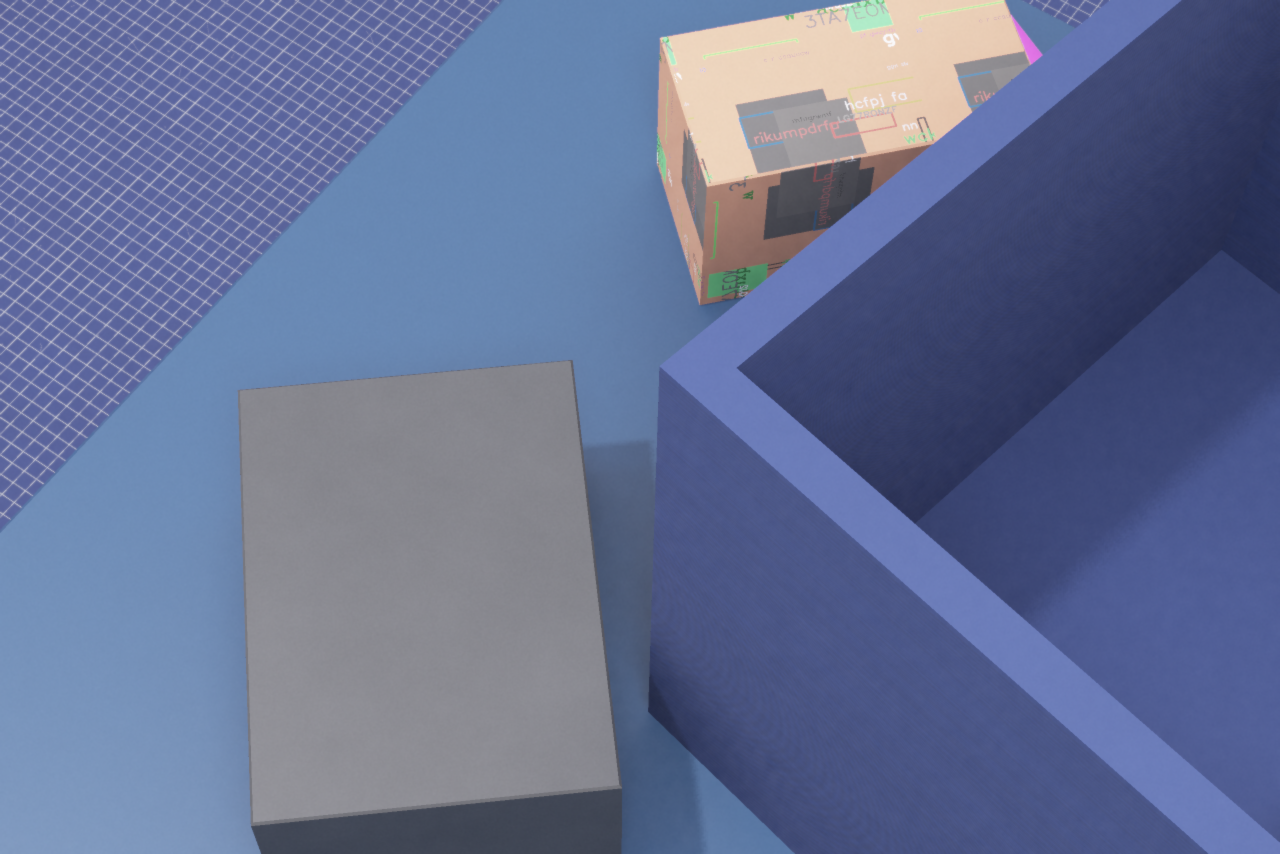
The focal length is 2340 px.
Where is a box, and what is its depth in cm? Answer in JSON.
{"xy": [425, 618], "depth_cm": 72.6}
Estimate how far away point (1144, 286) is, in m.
0.835
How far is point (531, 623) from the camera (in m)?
0.725
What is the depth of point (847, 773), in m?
0.677
